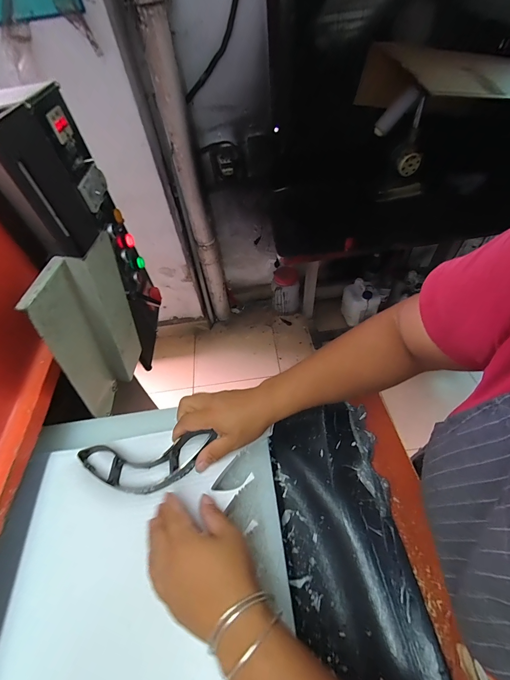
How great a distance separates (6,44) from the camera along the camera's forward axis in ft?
2.82

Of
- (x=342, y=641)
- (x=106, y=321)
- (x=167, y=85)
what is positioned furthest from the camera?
(x=167, y=85)

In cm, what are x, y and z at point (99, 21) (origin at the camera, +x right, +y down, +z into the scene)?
(-43.5, -89.1, 84.6)

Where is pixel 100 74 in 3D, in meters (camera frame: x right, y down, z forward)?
(-0.477, -0.821, 0.934)

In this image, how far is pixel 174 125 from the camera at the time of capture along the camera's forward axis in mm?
1143

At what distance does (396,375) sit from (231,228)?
1484 mm

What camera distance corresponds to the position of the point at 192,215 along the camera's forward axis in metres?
1.47

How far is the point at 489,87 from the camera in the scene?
0.77 meters

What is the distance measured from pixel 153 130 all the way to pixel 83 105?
0.24 meters

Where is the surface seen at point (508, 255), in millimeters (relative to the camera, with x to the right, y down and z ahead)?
(182, -61, 218)

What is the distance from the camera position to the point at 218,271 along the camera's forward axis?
5.865 feet

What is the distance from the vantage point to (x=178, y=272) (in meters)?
1.65

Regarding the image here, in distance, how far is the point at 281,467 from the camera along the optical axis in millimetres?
440

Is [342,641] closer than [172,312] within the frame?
Yes

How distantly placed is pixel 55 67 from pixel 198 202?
0.63 meters

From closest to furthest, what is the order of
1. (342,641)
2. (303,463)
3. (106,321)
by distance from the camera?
(342,641) → (303,463) → (106,321)

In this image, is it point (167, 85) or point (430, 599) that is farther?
point (167, 85)

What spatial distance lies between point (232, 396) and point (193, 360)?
1519 millimetres

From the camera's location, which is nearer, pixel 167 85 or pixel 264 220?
pixel 167 85

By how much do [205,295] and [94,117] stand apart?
3.184 ft

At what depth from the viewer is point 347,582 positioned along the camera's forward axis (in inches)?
13.62

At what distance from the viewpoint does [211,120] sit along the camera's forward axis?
126.0 cm

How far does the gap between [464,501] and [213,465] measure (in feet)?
0.89
